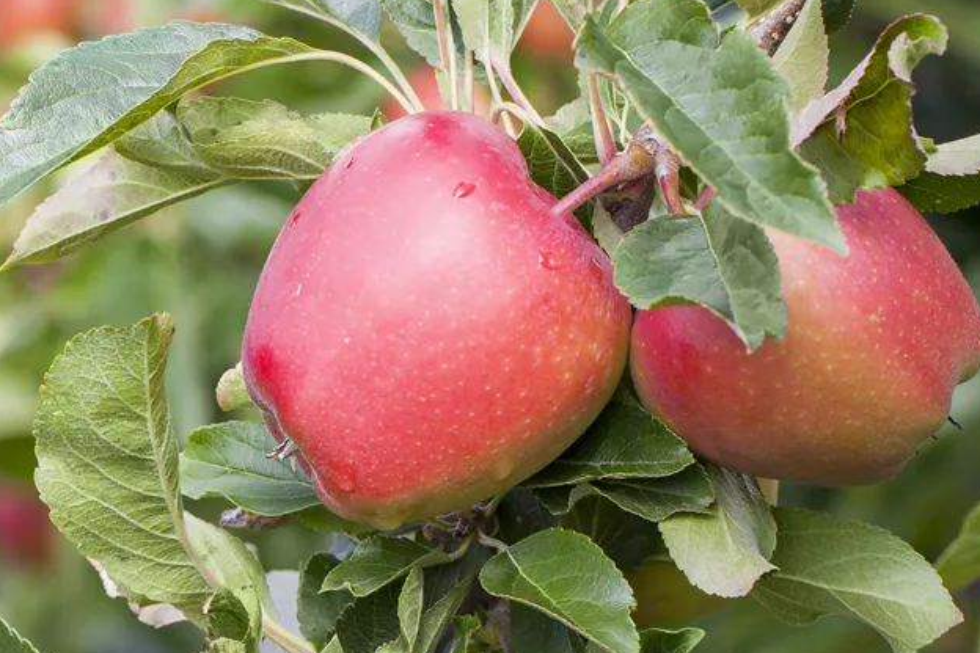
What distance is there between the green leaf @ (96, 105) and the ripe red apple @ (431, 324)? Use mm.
72 millimetres
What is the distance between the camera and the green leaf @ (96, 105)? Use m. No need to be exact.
0.47 metres
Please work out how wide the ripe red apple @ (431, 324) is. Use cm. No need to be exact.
8 centimetres
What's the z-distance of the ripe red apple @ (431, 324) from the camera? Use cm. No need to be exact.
47 centimetres
